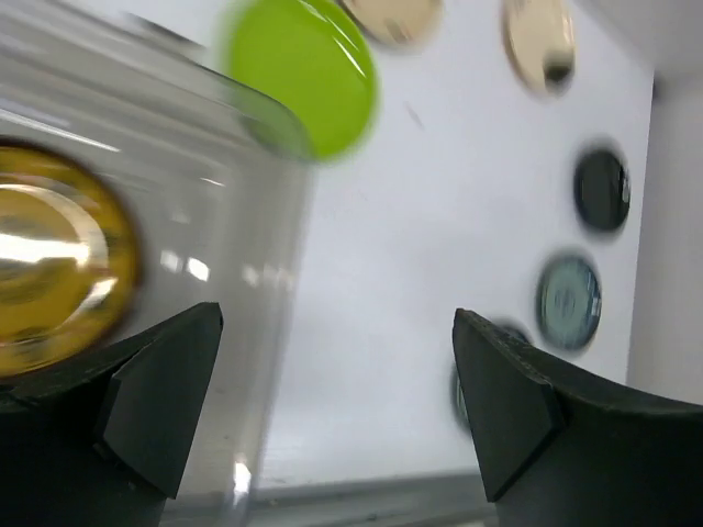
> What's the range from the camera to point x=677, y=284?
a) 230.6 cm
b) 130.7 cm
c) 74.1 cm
c
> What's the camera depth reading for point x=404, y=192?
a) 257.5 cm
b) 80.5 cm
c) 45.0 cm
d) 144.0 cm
c
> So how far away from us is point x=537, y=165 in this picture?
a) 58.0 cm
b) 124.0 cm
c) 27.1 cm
a
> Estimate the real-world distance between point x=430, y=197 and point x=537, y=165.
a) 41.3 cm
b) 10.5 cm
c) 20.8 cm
c
